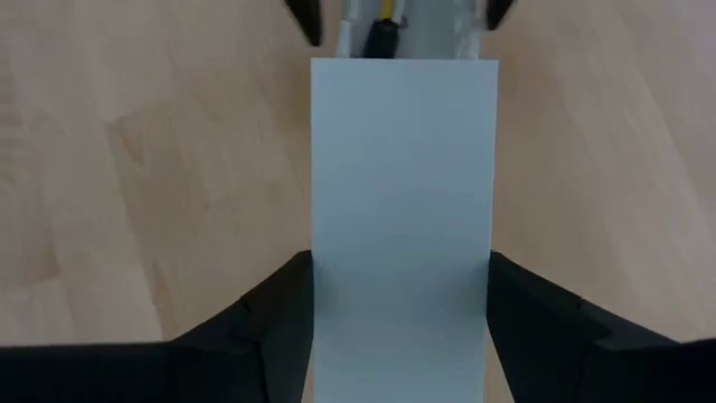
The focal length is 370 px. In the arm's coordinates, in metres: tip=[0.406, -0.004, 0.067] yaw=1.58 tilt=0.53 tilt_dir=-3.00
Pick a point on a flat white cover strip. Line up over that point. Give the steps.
Flat white cover strip: pixel (404, 191)
Where the gripper would land: (395, 265)
Offset right in the image: about 0.002 m
Offset up in the image: about 0.020 m
Image right, in the arm's axes = (cos(yaw), sin(yaw)) = (cos(1.58), sin(1.58)) = (-0.009, 1.000)
Image up, in the arm's axes = (-sin(yaw), cos(yaw)) = (-1.000, -0.009)
Move = offset right * image right + offset up * image up = 0.002 * (-0.009, 1.000) + 0.020 * (-1.000, -0.009) = (-0.020, 0.002) m
New position = tip + move = (0.406, -0.004) + (-0.020, 0.002) = (0.386, -0.002) m
Distance to move = sqrt((-0.020)^2 + 0.002^2) = 0.02010 m
Lined up already (within 0.02 m)? 0.02010 >= 0.02, so no
